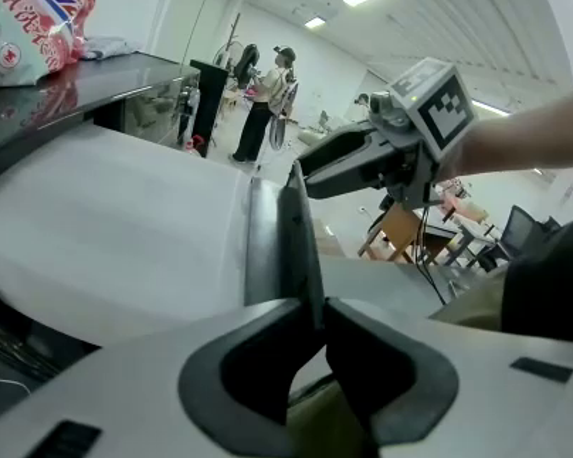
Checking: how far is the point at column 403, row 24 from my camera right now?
2.10 metres

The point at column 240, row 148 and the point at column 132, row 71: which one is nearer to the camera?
the point at column 132, row 71

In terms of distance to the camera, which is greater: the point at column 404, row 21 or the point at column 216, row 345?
the point at column 404, row 21

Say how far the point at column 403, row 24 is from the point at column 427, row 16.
0.67 metres

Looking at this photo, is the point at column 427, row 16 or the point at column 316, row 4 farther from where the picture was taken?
the point at column 316, row 4

